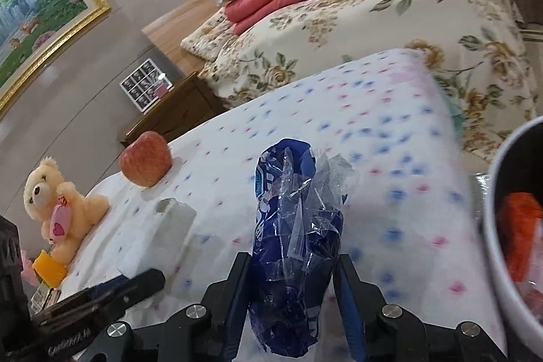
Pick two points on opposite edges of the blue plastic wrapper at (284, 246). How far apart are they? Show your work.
Actual size: about 3.6 cm
Opposite edges: (254, 241), (337, 256)
Size in pixels = sqrt((337 - 254)^2 + (256 - 241)^2) = 84 px
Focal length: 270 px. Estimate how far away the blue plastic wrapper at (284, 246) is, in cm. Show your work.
Distance = focal length * actual size / size in pixels = 270 * 3.6 / 84 = 11.6 cm
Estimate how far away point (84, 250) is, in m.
0.42
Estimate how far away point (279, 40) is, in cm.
94.9
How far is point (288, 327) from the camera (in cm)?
9.7
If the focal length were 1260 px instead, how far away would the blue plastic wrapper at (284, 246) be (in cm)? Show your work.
Distance = focal length * actual size / size in pixels = 1260 * 3.6 / 84 = 54.0 cm
